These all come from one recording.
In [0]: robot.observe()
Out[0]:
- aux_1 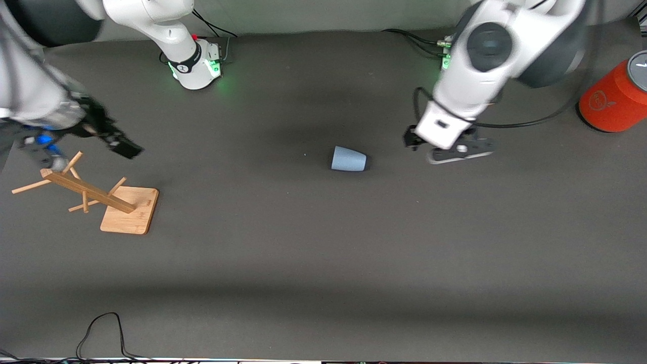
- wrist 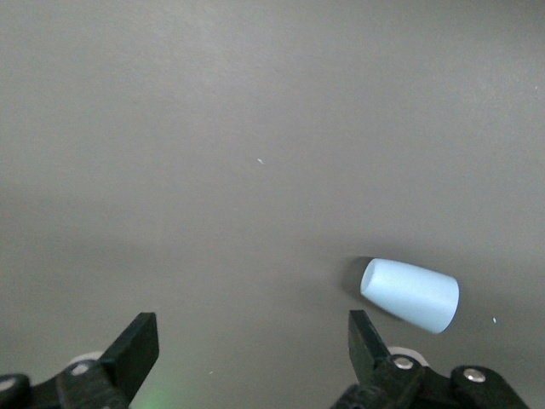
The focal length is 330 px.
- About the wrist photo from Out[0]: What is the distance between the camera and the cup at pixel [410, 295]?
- 16.0 inches
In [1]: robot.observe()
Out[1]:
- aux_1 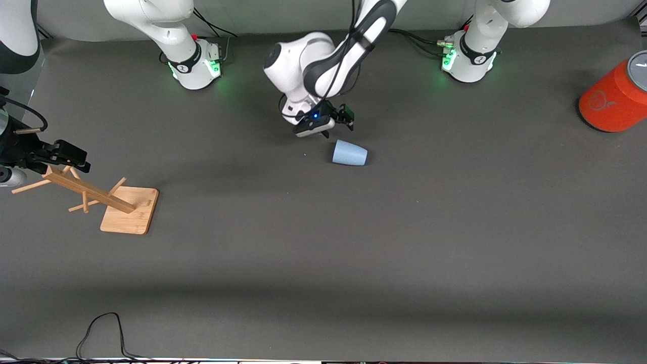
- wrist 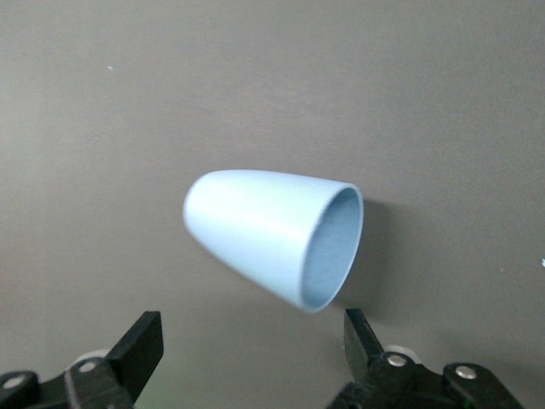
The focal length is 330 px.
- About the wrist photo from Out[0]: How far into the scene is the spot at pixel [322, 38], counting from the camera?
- 16.4 inches
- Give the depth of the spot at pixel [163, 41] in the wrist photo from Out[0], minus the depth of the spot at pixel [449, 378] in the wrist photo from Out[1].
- 13.3 inches
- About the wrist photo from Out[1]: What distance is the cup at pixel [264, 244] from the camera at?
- 6.9 inches
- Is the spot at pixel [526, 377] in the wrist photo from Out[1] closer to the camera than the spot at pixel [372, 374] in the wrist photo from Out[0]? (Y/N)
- N
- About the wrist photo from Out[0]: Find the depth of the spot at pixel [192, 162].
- 18.2 inches
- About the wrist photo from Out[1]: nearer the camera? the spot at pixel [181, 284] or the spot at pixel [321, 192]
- the spot at pixel [321, 192]
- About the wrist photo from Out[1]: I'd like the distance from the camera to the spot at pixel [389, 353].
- 4.4 inches
